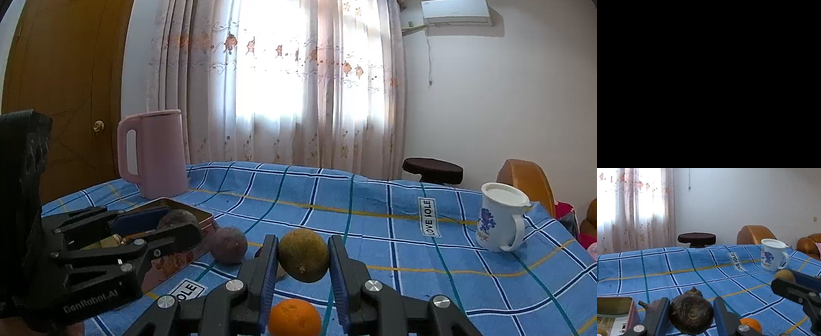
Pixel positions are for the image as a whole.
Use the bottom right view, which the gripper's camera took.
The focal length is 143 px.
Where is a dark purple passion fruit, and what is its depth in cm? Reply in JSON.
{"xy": [691, 317], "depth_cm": 10.6}
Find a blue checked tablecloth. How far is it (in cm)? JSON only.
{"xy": [700, 269], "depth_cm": 45.8}
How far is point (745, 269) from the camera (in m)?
0.470
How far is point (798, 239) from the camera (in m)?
2.184
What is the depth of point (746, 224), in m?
2.378
